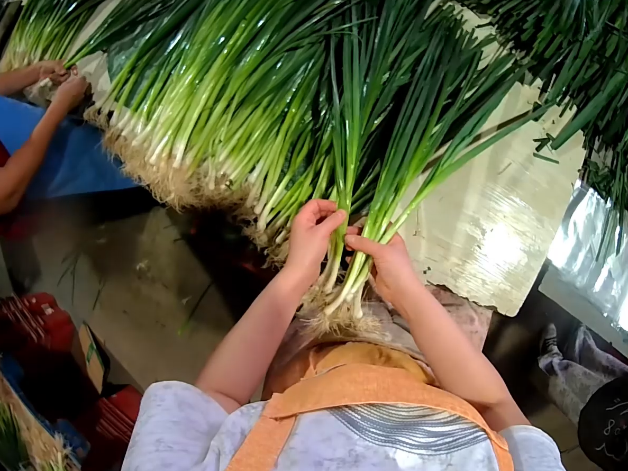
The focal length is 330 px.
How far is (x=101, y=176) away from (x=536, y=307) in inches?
68.29

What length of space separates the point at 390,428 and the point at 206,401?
190 mm

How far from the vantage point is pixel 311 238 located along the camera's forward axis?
1.392ft

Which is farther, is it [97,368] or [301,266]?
[97,368]

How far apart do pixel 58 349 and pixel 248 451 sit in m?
2.065

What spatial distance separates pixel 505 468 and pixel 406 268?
277mm

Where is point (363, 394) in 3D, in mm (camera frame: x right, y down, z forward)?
(41, 130, 245)

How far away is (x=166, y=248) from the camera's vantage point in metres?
1.472

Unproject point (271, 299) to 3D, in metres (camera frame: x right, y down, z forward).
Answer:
(-0.054, 0.081, 0.407)

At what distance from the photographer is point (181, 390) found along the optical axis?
285 millimetres

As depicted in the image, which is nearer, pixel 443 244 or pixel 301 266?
pixel 301 266

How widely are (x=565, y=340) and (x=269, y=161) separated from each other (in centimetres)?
155.2

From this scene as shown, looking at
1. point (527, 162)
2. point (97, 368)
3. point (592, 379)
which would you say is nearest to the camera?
point (527, 162)

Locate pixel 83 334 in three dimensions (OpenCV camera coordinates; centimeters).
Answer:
(-146.3, 59.3, 162.2)

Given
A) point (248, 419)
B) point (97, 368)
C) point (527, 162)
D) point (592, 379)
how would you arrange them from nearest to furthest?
1. point (248, 419)
2. point (527, 162)
3. point (592, 379)
4. point (97, 368)

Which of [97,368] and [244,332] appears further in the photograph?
[97,368]

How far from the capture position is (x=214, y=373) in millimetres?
363

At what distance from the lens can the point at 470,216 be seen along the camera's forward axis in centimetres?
54.5

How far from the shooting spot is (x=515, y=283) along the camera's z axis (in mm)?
529

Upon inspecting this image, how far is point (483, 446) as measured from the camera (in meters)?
0.199

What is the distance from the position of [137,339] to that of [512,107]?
196.9 centimetres

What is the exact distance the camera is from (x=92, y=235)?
1617 mm

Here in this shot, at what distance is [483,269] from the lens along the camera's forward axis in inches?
21.36
